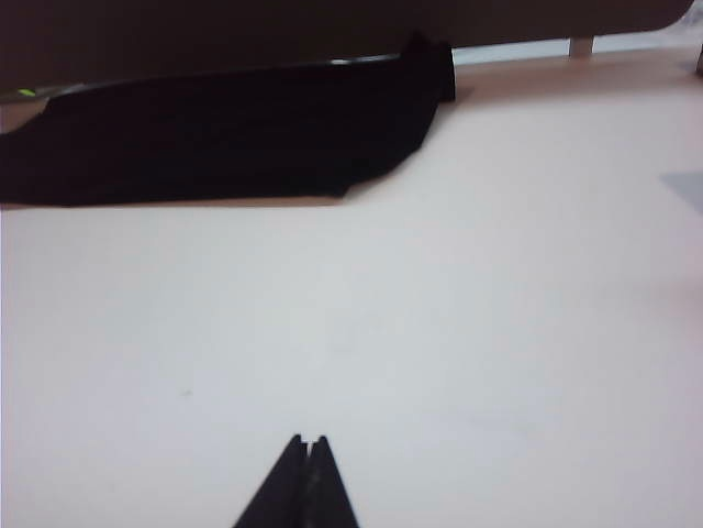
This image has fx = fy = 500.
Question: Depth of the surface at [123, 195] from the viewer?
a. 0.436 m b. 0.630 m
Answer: a.

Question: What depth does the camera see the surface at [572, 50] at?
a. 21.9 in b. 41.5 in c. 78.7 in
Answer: a.

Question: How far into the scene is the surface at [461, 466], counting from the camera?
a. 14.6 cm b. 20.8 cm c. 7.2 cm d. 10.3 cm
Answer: b.

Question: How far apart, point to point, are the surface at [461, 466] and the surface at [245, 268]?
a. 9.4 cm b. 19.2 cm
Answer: b.

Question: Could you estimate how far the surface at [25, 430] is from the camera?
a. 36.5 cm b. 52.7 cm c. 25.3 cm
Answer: c.

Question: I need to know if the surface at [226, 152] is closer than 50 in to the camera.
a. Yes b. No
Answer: a.

